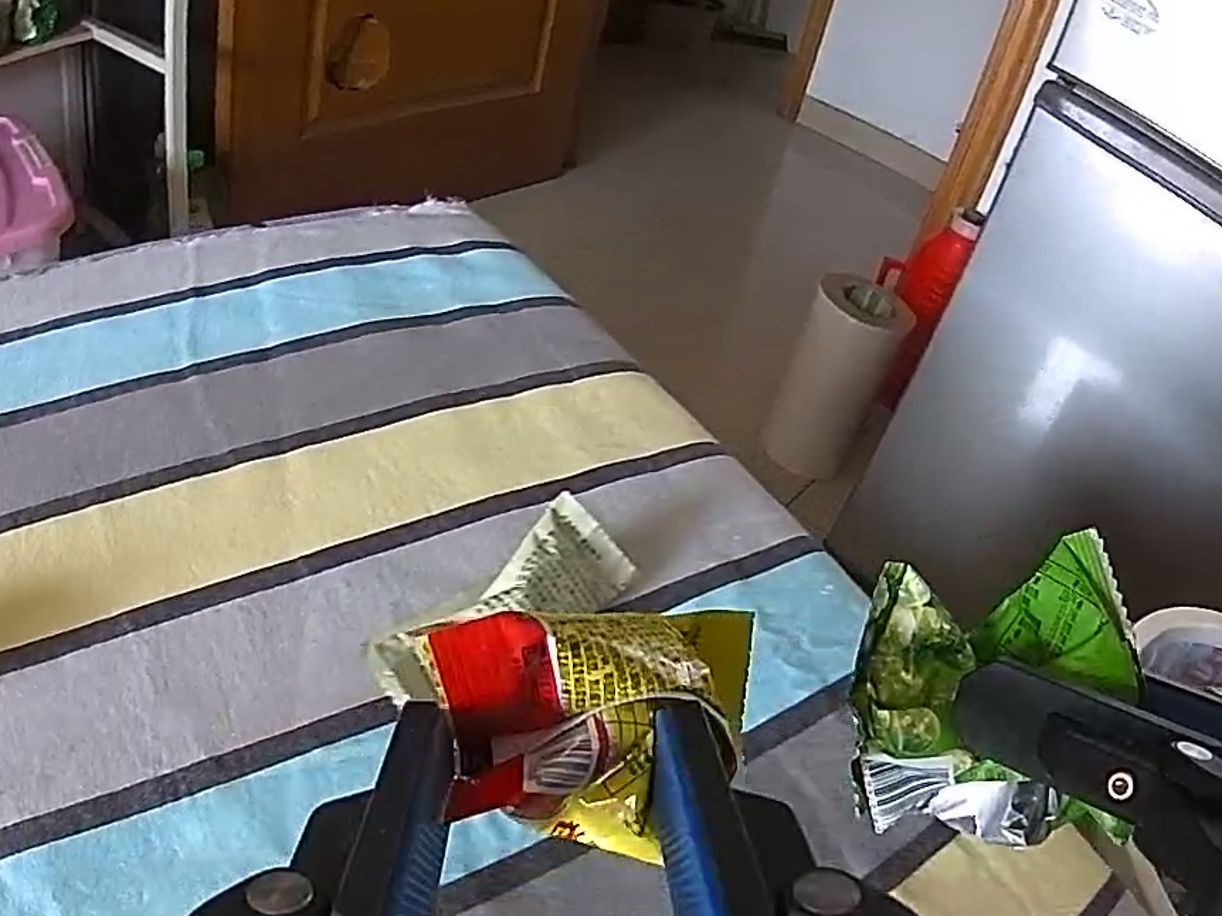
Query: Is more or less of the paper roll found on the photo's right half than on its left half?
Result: more
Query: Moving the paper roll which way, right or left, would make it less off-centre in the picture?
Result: left
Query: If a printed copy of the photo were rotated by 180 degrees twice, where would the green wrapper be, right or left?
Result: right
